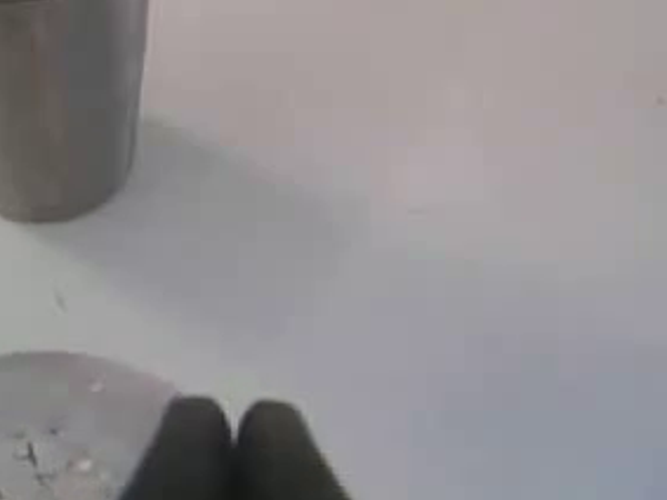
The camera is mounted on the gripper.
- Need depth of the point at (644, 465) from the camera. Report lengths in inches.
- ~14.1 inches
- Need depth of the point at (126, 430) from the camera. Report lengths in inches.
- ~13.3 inches
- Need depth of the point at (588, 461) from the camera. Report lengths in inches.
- ~14.0 inches
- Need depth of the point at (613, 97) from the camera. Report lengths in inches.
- ~17.0 inches
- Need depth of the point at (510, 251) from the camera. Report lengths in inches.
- ~15.5 inches
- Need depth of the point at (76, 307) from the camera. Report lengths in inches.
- ~14.4 inches
